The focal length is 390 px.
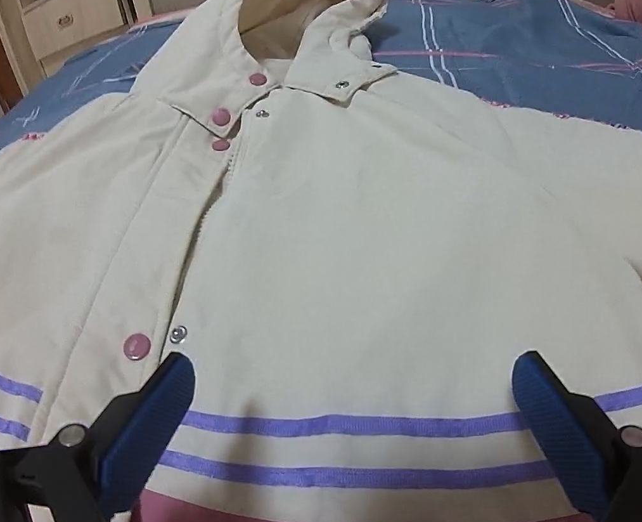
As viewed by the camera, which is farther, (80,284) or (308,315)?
(80,284)

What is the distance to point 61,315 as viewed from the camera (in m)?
0.18

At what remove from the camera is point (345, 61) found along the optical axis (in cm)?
31.8

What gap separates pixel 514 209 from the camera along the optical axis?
0.19m

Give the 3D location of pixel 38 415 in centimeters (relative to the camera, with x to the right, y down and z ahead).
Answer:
(-13.2, 7.2, 13.6)

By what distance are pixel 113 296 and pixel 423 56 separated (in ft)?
1.39

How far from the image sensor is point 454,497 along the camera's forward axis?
0.359 ft

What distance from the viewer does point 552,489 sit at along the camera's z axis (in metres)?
0.10

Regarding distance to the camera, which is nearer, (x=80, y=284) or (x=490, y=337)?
(x=490, y=337)

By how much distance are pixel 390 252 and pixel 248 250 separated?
75 millimetres

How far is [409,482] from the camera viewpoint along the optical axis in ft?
0.38

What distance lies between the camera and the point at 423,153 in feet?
0.77

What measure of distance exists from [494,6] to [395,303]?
68.5 cm

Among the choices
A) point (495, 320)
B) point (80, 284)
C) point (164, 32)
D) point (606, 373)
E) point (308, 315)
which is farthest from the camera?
point (164, 32)

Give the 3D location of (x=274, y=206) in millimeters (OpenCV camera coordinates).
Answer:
(-27, -32, 226)

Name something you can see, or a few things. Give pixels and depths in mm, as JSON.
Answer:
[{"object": "cream jacket", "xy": [351, 234], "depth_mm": 202}, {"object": "blue bed cover", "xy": [541, 50], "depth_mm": 422}]

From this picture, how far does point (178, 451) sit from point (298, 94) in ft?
0.88

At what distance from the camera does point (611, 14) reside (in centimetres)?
62.7
